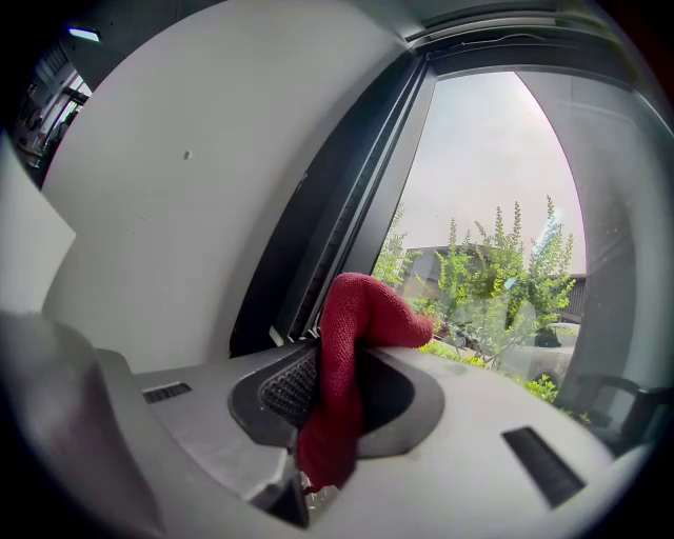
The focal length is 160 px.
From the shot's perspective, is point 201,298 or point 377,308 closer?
point 377,308

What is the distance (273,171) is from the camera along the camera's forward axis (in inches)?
5.47

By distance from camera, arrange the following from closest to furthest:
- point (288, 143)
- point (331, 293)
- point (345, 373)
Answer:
point (345, 373) → point (331, 293) → point (288, 143)

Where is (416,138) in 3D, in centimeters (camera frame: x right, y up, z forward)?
(13.5, 22.3, 22.2)

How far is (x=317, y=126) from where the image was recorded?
15.4 cm

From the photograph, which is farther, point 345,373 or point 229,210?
point 229,210

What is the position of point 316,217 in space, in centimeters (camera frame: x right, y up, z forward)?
(-2.6, 5.2, 17.0)

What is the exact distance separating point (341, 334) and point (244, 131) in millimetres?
189

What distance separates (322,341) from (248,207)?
133 millimetres

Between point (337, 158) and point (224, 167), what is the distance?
4.92 inches

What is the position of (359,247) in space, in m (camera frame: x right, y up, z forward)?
(0.022, 0.019, 0.181)

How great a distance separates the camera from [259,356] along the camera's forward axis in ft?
0.230

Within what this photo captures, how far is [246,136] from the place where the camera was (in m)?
0.112

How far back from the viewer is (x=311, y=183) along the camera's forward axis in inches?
6.47

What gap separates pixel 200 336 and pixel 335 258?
0.160m

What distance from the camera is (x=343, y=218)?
0.519 feet

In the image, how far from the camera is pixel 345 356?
84 mm

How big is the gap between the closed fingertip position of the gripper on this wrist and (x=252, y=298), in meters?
0.097

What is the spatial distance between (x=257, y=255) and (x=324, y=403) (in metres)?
0.137

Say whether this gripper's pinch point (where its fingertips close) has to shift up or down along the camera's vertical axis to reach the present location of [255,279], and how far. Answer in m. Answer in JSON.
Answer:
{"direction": "up", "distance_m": 0.037}

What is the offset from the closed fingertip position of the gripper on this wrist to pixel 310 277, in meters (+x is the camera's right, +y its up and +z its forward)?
(-0.021, 0.041, 0.039)

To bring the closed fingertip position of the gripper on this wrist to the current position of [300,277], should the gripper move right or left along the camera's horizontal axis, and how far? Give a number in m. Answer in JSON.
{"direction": "left", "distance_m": 0.032}

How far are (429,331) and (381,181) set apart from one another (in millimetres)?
172

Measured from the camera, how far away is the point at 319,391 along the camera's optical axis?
8.7 centimetres

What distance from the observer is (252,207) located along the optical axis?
13.5 centimetres

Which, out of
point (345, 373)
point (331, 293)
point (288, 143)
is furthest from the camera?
point (288, 143)

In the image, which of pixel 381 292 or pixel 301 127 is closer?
pixel 381 292
